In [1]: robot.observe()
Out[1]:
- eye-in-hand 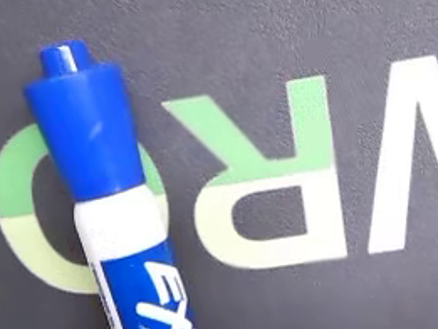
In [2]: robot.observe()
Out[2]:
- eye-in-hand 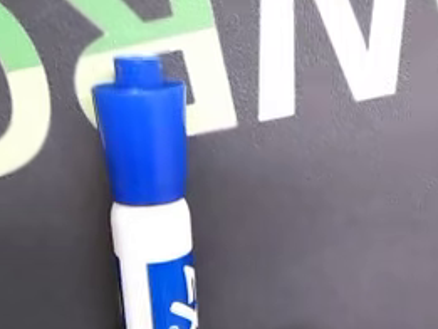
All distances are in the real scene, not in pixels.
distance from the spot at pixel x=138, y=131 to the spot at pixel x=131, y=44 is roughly 2.2 cm
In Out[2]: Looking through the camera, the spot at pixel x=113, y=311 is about 14.4 cm away.
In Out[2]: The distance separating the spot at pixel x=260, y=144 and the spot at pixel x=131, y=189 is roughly 3.0 cm.
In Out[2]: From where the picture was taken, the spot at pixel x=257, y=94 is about 12.8 cm away.
